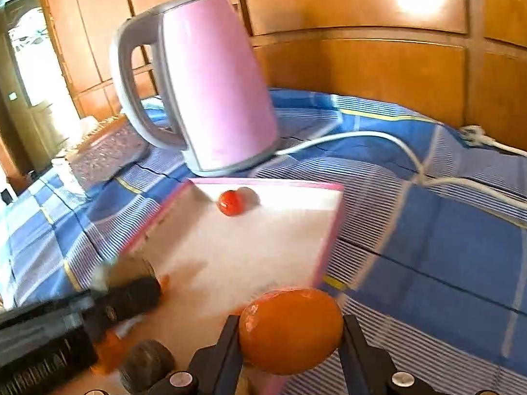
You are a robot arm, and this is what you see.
Quick check: width of the orange fruit at <290, 329>?
a) 25 mm b) 37 mm
b) 37 mm
